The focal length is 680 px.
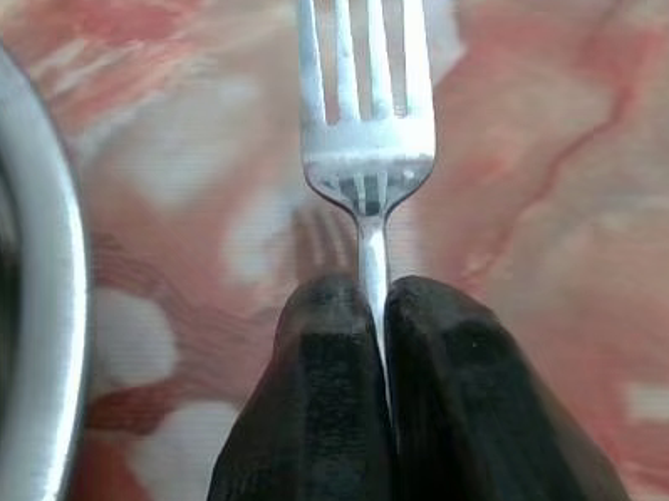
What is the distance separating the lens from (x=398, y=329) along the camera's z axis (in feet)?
0.27

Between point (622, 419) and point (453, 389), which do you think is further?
point (622, 419)

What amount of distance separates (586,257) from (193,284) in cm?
8.0

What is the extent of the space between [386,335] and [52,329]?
4.3cm

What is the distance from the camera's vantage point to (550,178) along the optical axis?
15.2 centimetres

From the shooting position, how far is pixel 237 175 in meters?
0.15

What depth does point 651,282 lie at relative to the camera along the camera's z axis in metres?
0.14

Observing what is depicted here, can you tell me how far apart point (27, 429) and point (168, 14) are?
134 millimetres

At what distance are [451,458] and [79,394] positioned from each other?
46mm

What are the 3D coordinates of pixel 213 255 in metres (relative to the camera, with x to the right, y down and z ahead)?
(-0.025, 0.001, 0.137)

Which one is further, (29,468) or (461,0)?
(461,0)

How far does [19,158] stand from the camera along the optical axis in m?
0.10

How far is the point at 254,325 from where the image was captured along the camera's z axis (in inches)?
5.06

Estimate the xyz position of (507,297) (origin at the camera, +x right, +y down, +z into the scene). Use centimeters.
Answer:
(3.3, 0.9, 13.4)

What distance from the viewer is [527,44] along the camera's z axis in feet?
0.58

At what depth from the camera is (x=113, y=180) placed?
14.7 cm

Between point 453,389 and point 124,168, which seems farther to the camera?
point 124,168

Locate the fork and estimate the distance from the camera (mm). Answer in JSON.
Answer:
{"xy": [369, 143], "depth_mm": 131}
